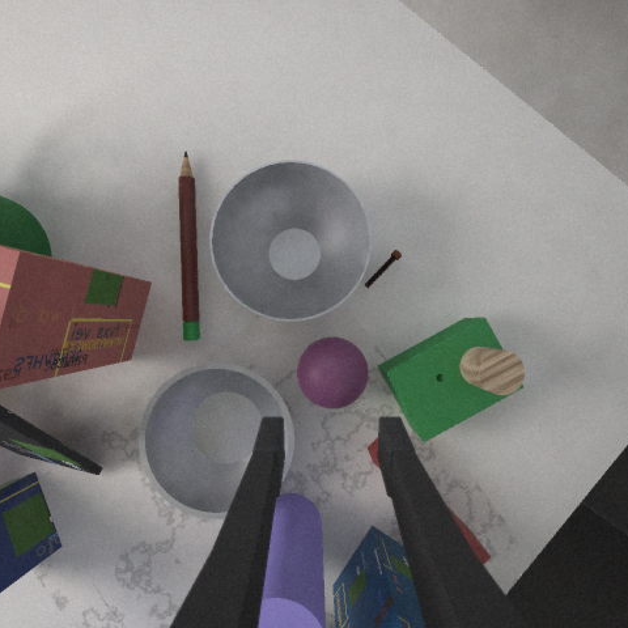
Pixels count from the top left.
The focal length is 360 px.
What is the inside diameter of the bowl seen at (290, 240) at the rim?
9 centimeters
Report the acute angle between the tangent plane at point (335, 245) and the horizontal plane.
48°
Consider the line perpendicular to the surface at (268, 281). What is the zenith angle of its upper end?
47°
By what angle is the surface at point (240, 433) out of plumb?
90°
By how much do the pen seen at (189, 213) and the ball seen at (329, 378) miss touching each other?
7 centimeters
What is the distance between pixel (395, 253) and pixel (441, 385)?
9 centimeters
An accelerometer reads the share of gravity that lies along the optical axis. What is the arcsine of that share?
89°
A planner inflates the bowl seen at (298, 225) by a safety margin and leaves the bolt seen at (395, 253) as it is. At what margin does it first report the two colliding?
2 centimeters
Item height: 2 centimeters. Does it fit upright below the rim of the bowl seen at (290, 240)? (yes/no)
Yes
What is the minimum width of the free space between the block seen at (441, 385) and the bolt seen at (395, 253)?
5 centimeters
